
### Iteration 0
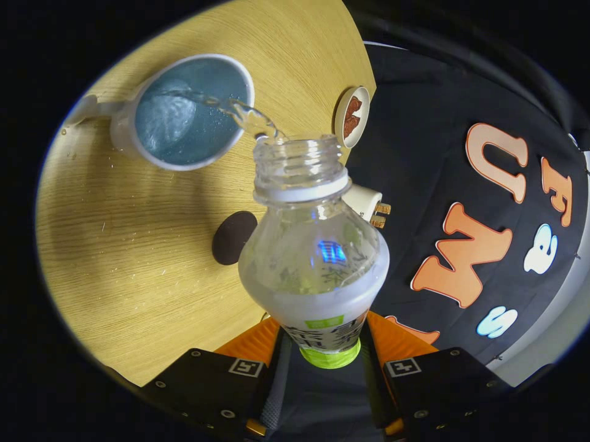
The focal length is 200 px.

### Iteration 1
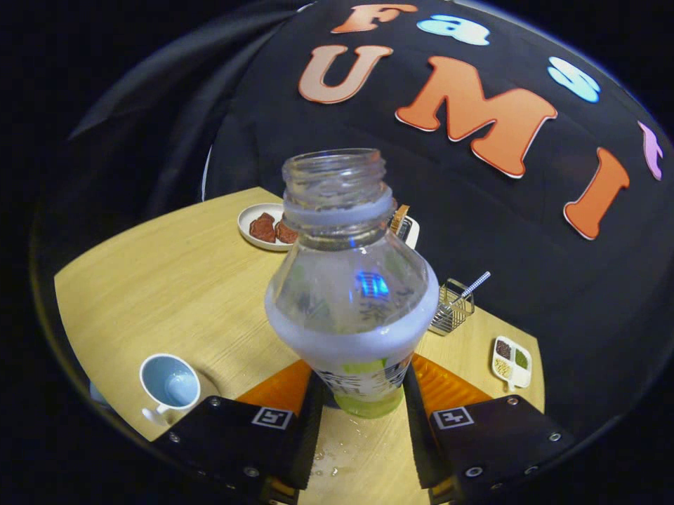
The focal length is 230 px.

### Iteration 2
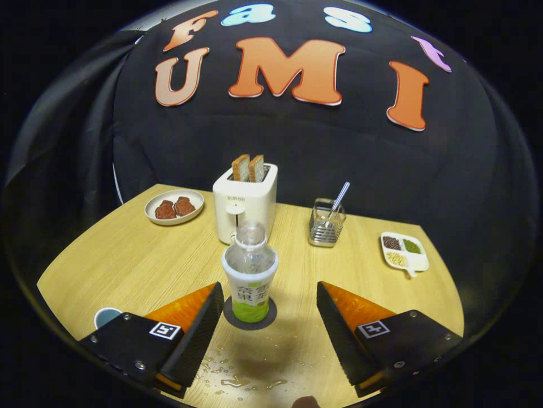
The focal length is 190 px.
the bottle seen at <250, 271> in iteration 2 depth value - 152 millimeters.
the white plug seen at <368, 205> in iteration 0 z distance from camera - 424 millimeters.
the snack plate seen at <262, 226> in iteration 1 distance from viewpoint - 555 millimeters.
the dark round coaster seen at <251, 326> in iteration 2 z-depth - 228 millimeters.
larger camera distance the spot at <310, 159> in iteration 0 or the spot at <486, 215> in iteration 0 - The spot at <486, 215> in iteration 0.
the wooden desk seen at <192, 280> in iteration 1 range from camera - 384 millimeters.
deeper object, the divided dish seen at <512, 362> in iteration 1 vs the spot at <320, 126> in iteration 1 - The spot at <320, 126> in iteration 1.
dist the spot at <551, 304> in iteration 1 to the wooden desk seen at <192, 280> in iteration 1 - 885 millimeters.
